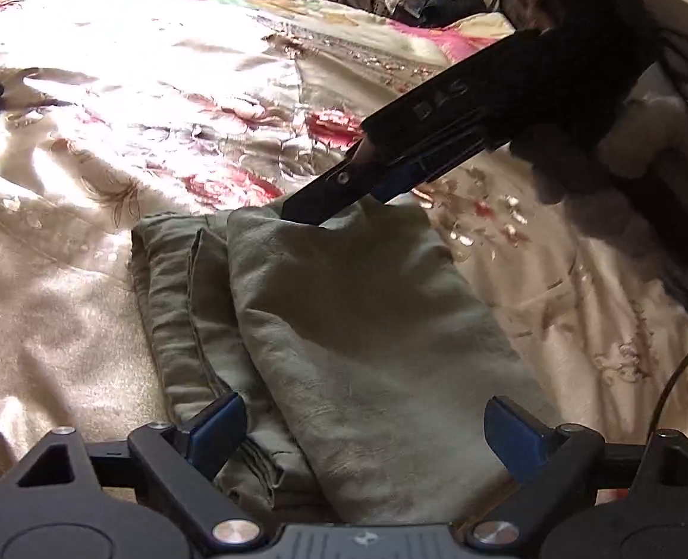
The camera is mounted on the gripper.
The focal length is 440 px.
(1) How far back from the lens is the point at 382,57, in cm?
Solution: I'd estimate 75.5 centimeters.
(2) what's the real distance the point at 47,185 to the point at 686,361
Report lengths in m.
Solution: Somewhere around 0.636 meters.
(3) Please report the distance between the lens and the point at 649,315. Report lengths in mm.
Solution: About 443 millimeters from the camera.
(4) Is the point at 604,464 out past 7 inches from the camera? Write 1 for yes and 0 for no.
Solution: 0
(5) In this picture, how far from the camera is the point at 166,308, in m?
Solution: Depth: 0.195 meters.
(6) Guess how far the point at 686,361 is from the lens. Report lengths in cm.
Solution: Its depth is about 40.0 centimeters.
